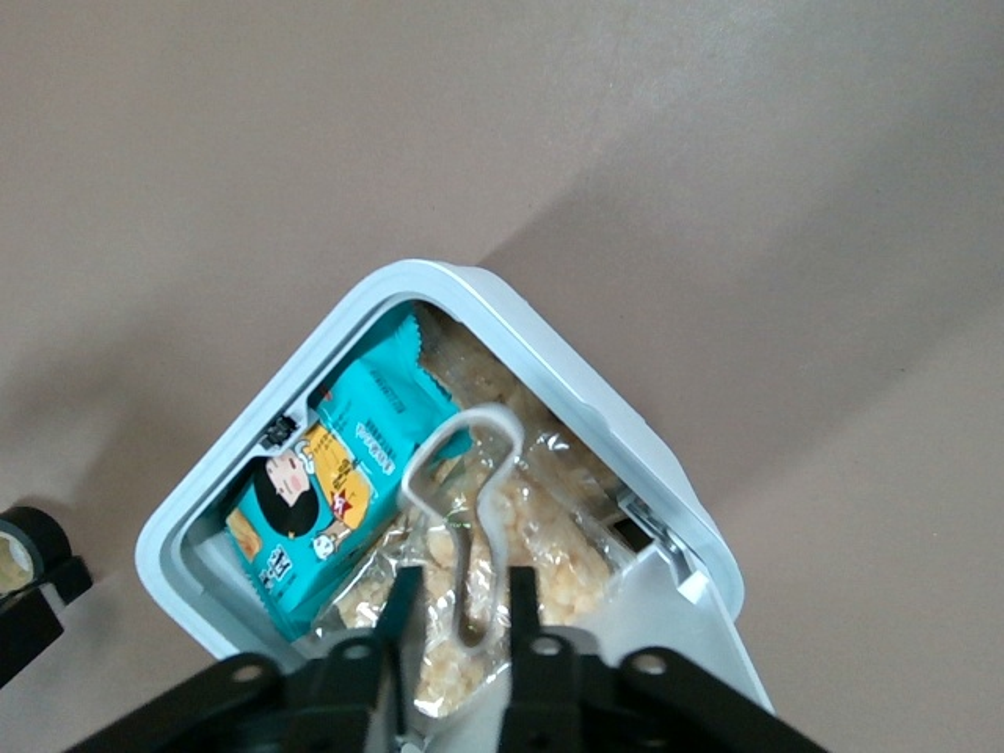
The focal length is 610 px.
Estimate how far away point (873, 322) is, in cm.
26.8
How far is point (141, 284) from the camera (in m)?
0.313
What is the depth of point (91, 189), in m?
0.307
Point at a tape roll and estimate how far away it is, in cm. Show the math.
Position in the image: (33, 540)
Edge pixels: (36, 509), (36, 579)
Size in the image = 579 − 509 = 70 px
Physical size ≈ 4.0 cm
Distance = focal length × physical size / size in the image = 610 × 4.0 / 70 = 34.9 cm
